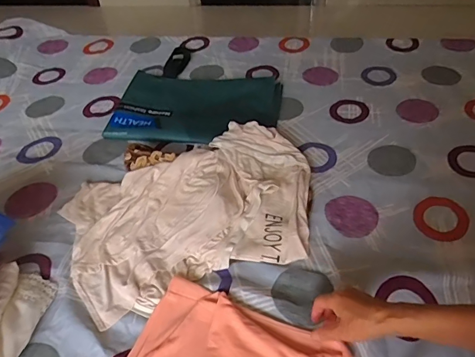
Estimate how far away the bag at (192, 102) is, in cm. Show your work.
Edge pixels: (118, 106), (280, 114)
Actual size ≈ 38.2 cm
Size in pixels = √((280 − 118)² + (114 − 106)²) = 162 px
Focal length ≈ 410 px
Depth = focal length × actual size / size in pixels = 410 × 38.2 / 162 = 96.7 cm
